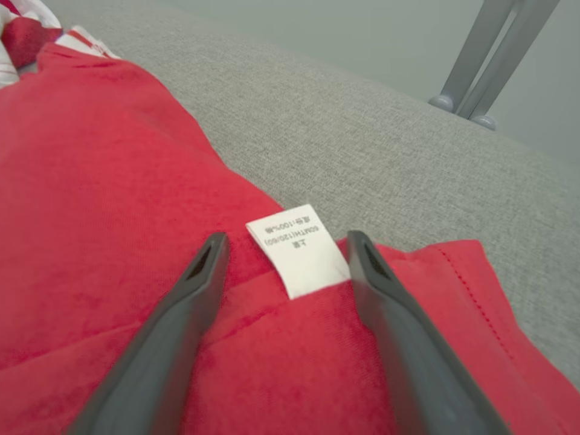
relative depth the surface at (132, 136) wrt the surface at (196, 347) - 3.9 cm
the surface at (109, 255) depth from viewpoint - 9.2 cm
distance between the surface at (254, 180) and the surface at (109, 255) - 7.5 cm
camera-to-surface at (207, 80) distance - 20.7 cm
